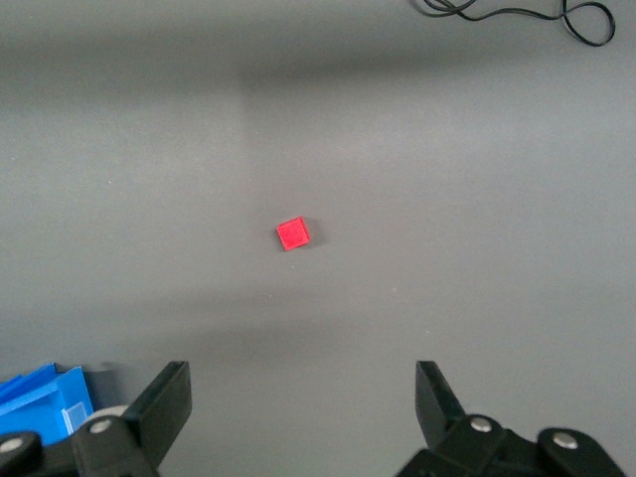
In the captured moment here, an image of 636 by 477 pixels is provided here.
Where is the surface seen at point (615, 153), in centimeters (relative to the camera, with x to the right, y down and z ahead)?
(42.7, -12.5, 55.0)

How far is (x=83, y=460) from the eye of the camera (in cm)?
9.2

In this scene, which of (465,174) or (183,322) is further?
(183,322)

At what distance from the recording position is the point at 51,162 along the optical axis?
0.569 meters

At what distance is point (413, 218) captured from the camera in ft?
1.872

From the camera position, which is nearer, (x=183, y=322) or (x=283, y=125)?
(x=283, y=125)

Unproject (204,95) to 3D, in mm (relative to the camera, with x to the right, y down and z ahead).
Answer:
(-167, -207, 550)

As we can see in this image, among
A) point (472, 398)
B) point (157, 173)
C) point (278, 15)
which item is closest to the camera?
point (278, 15)

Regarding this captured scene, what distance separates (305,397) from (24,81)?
63.4 cm

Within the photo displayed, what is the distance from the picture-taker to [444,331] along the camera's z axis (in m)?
0.595

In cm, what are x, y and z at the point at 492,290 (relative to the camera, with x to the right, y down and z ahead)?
(26.2, 7.7, 58.5)

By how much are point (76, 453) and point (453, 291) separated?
1.825 feet

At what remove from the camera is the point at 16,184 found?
0.577 meters

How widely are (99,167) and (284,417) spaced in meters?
0.484

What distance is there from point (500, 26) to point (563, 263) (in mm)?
356

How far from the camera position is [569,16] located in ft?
1.722

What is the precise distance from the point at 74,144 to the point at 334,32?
0.413m

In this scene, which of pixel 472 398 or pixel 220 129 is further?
pixel 472 398

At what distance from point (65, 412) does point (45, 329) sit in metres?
0.147

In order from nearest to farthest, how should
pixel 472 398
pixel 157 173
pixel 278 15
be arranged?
pixel 278 15 → pixel 157 173 → pixel 472 398

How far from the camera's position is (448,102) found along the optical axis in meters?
0.546

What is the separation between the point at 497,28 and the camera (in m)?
0.529

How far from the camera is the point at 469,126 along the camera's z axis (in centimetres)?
55.0
